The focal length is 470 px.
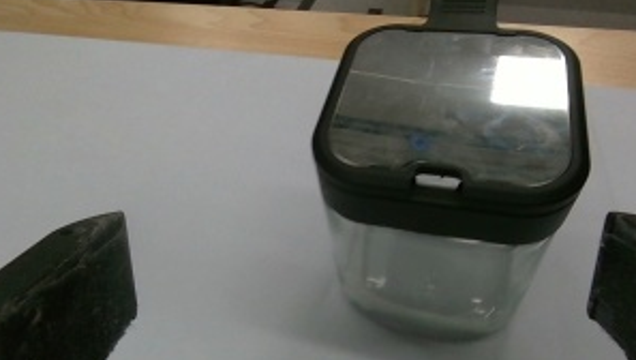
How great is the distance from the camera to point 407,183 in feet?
0.400

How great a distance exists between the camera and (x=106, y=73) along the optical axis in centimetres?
33.2

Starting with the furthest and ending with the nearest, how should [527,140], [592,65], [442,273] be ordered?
[592,65] > [442,273] > [527,140]

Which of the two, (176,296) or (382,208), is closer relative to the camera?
(382,208)

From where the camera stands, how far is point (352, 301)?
0.191 meters

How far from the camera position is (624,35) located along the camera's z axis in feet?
1.042

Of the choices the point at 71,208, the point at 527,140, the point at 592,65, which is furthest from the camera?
the point at 592,65

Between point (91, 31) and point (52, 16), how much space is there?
62mm

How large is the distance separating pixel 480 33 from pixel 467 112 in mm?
40

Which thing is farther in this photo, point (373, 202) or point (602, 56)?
point (602, 56)

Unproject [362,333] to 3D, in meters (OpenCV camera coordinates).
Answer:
(0.018, 0.062, 0.186)

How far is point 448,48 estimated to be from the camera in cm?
15.4

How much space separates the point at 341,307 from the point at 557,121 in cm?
11.2

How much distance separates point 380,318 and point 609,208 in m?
0.118

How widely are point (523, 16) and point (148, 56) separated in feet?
4.765

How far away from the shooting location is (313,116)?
27.6cm

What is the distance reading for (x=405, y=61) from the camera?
0.152 metres

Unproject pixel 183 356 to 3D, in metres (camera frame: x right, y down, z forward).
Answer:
(-0.056, 0.073, 0.189)

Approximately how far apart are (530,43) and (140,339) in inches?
7.40

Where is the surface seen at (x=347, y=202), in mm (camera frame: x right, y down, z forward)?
(9, 6, 132)

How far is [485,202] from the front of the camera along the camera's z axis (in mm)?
117

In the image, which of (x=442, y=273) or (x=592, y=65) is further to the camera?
(x=592, y=65)

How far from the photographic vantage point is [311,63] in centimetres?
31.1
